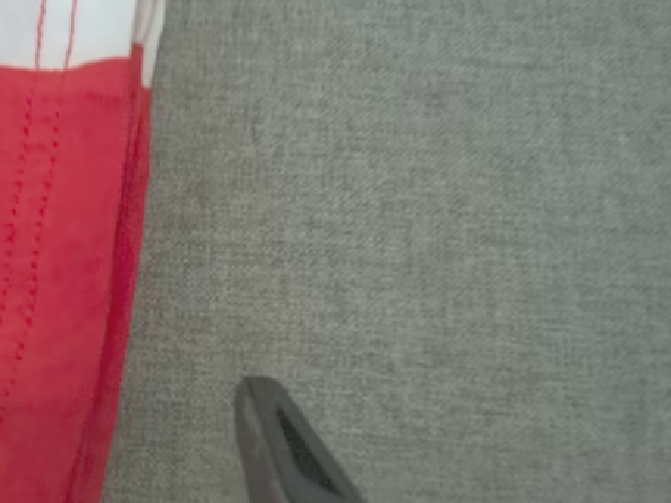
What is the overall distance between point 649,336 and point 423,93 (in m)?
0.05

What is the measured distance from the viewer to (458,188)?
134mm

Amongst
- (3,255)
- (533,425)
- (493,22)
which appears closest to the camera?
(3,255)

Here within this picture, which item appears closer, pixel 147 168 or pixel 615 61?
pixel 147 168

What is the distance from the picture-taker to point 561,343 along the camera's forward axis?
13.0 centimetres

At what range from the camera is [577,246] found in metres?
0.14

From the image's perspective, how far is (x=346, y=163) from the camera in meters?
0.13

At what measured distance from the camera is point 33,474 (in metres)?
0.10

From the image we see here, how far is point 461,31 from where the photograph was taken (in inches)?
5.67

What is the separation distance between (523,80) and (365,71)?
0.089 feet

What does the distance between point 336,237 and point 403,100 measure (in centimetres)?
2.8

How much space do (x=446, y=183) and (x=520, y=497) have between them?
52 millimetres

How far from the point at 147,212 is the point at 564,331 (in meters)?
0.07

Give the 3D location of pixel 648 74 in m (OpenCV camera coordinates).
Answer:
(0.052, -0.030, 0.149)

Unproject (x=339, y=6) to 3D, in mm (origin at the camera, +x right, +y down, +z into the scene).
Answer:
(0, -44, 141)

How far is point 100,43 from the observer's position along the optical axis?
11.3 cm

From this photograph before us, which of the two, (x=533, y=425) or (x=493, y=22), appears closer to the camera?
(x=533, y=425)

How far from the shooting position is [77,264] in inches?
4.13

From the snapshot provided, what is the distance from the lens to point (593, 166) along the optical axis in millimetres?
141

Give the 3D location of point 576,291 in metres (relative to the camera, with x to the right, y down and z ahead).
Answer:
(0.038, 0.007, 0.133)

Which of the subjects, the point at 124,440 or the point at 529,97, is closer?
the point at 124,440

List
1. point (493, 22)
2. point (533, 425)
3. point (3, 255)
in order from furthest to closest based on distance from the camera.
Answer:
1. point (493, 22)
2. point (533, 425)
3. point (3, 255)

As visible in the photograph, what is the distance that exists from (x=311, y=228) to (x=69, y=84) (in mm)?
46
